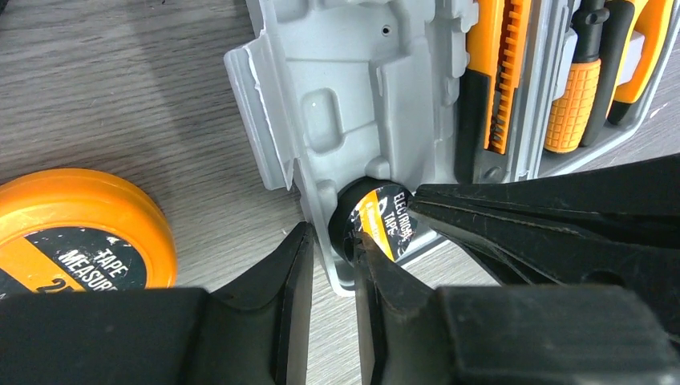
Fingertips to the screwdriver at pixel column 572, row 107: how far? Approximately 0.155 m.
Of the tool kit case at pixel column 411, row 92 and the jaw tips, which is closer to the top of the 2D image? The tool kit case at pixel column 411, row 92 is closer to the top edge than the jaw tips.
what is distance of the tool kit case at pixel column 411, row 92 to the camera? The depth is 0.138 m.
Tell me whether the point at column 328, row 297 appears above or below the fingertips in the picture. The point at column 328, row 297 appears below the fingertips in the picture.
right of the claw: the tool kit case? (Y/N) Y
